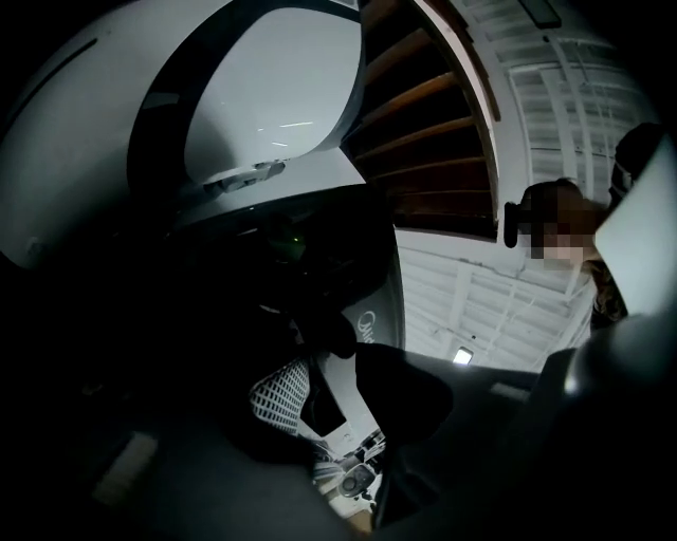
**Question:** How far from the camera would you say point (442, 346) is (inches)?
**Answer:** 89.5 in.

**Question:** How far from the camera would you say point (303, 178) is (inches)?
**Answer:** 55.7 in.

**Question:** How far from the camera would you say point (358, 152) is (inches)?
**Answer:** 56.6 in.

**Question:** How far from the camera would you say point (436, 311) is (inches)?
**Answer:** 87.3 in.

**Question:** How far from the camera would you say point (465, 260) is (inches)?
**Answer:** 55.2 in.

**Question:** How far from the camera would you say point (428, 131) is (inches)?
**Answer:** 32.6 in.

